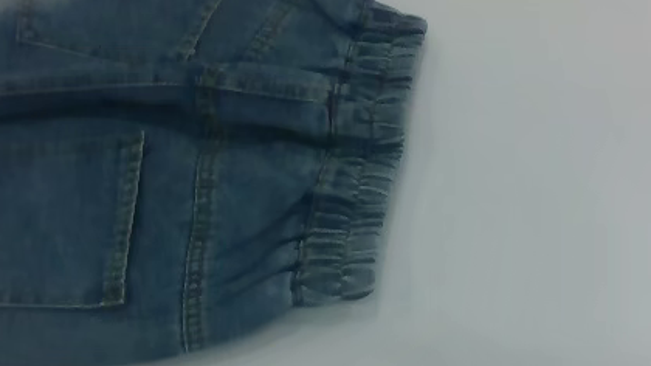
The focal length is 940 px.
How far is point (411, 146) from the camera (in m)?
0.52
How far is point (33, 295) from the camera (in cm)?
46.8
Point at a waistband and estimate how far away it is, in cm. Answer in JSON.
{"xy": [358, 158], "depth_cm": 49.9}
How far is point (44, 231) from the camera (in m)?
0.49
